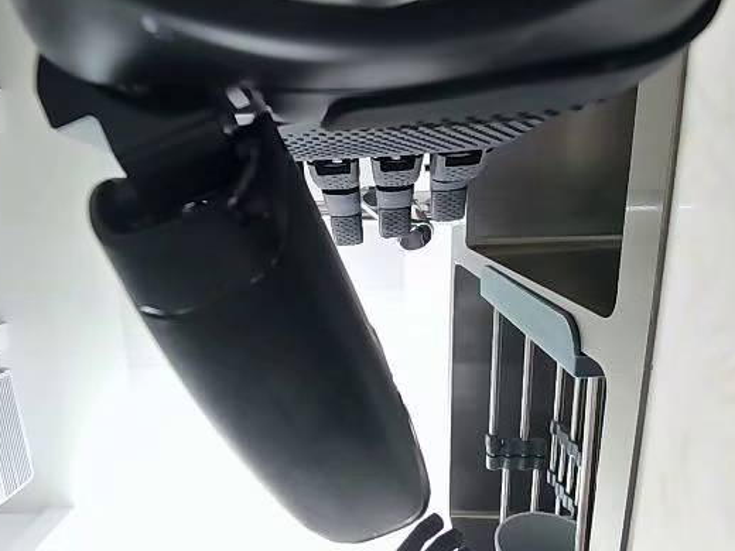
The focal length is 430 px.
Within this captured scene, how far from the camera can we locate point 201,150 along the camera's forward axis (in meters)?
0.053

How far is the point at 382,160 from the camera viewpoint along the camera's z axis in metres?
0.159

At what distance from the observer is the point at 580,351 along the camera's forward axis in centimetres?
26.2

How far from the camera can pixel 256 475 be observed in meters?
0.082

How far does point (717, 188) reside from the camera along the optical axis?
0.525 ft

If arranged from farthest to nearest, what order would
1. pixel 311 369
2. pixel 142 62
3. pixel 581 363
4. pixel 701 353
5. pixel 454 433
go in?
pixel 454 433 → pixel 581 363 → pixel 701 353 → pixel 311 369 → pixel 142 62

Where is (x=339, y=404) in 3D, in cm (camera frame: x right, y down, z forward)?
(-0.5, 2.2, 7.3)

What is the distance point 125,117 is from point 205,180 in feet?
0.038

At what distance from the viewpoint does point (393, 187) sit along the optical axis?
0.177 m

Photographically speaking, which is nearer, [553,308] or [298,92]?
[298,92]

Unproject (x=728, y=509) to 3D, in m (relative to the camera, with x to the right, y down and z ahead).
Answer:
(0.126, 0.082, 0.155)

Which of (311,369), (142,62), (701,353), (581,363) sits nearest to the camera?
(142,62)

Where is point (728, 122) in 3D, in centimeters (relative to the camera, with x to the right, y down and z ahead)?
(12.5, -5.3, 15.3)

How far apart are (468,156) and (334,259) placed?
10.1 centimetres

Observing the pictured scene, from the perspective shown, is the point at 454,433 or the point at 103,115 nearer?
the point at 103,115

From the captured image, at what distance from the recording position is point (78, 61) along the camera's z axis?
46 millimetres

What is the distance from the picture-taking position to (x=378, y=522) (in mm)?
92

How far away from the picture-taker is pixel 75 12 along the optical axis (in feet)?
0.134

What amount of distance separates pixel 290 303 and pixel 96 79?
0.037 metres

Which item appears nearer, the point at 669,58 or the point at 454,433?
the point at 669,58

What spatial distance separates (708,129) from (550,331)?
15.7 centimetres

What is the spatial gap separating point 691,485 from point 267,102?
0.213 meters
